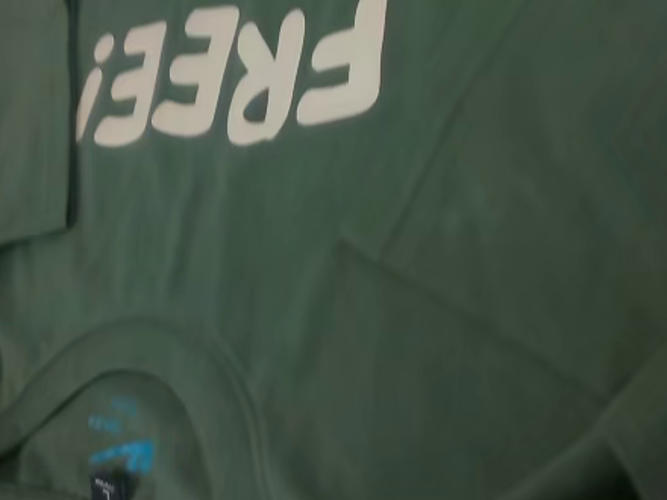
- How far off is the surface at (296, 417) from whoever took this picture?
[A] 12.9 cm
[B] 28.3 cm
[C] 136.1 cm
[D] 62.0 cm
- B
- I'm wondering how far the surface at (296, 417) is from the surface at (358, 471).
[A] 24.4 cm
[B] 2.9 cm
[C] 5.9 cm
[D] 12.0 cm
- B
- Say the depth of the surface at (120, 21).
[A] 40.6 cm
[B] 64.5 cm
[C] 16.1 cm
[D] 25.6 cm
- A
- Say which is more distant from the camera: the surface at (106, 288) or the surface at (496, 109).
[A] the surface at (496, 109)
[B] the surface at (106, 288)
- B
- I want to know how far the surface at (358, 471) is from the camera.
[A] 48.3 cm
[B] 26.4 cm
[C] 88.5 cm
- B
